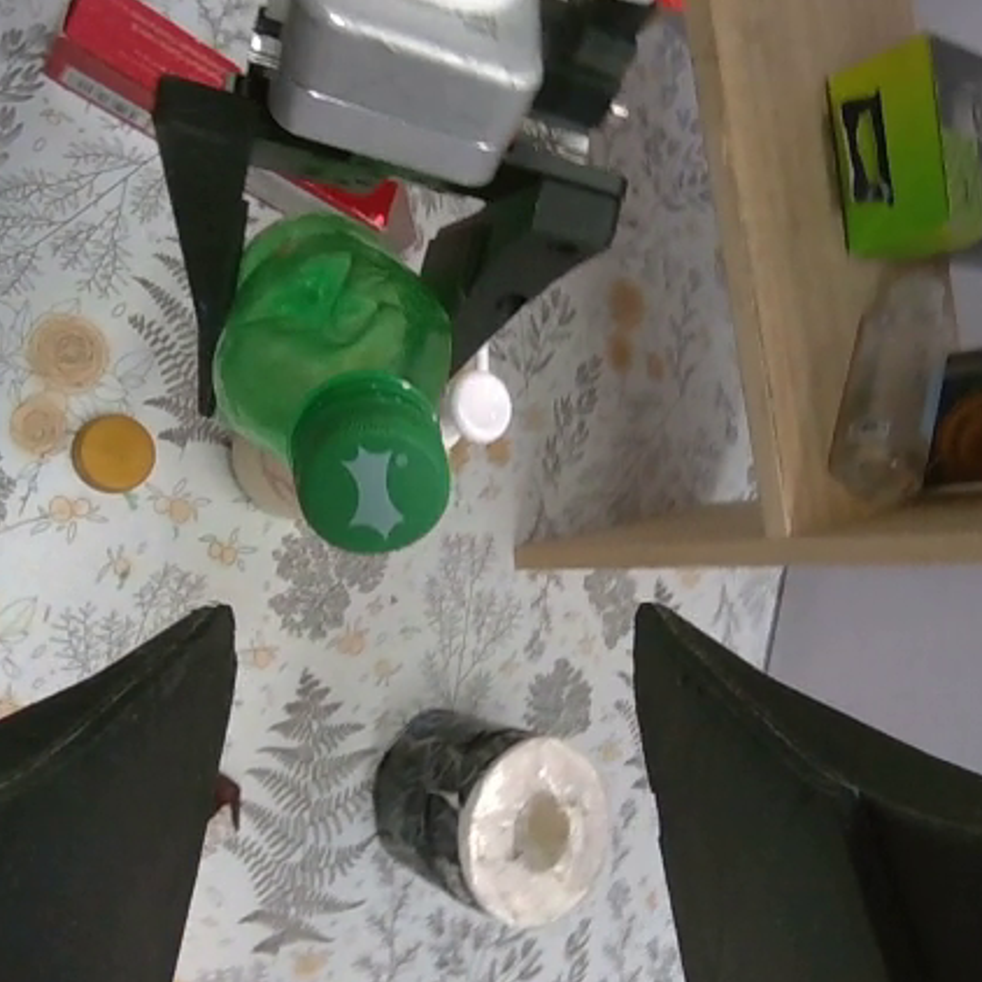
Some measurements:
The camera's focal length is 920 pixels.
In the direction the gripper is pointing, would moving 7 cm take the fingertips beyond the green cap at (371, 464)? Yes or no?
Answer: Yes
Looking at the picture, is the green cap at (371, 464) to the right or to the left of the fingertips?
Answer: Left
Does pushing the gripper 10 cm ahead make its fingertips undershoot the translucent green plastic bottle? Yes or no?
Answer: No
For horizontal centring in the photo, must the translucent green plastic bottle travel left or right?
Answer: Right
